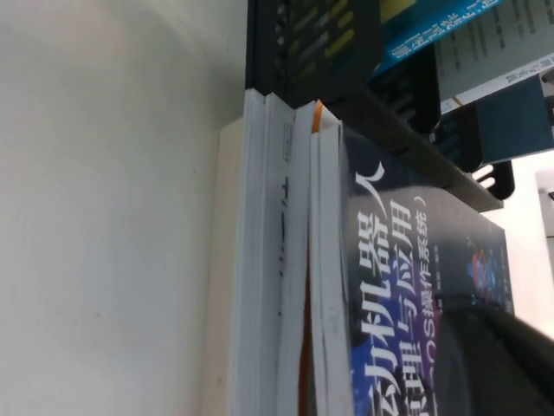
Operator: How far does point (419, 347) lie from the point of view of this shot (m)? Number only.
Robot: 0.296
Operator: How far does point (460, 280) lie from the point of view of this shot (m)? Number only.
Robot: 0.369
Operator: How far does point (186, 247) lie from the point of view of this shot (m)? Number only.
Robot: 0.288
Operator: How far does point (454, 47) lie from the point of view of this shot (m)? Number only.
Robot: 0.360
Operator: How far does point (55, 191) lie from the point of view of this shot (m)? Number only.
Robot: 0.237
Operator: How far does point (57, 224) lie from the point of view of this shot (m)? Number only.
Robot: 0.234
